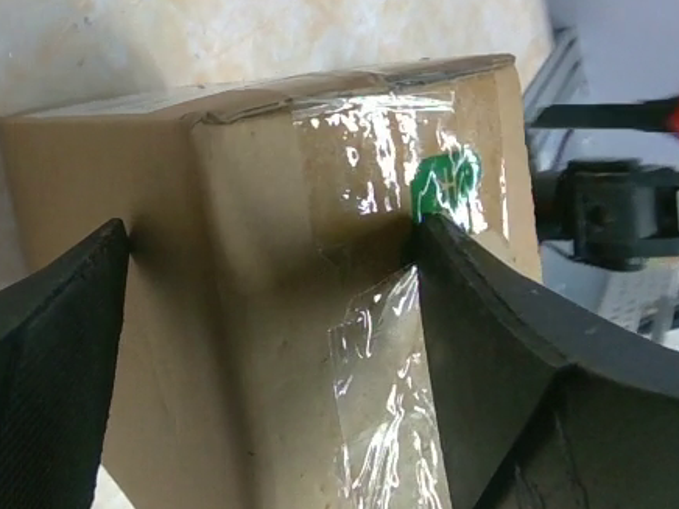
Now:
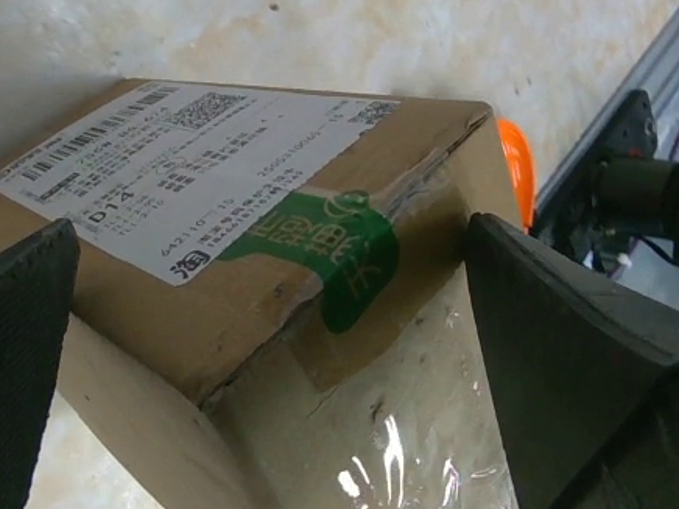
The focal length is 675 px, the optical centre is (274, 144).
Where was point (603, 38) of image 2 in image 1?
hidden
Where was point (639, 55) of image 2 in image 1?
hidden
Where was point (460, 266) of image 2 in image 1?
moved
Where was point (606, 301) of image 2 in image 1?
on the gripper
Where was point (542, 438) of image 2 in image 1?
on the gripper
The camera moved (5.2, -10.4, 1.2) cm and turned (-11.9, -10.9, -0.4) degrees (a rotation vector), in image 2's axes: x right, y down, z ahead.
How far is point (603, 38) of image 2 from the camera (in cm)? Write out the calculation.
Match in image 1: hidden, so can't triangulate
Depth by eye ≈ 54.5 cm
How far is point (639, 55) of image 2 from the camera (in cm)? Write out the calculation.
Match in image 1: hidden, so can't triangulate
Depth by eye ≈ 59.0 cm
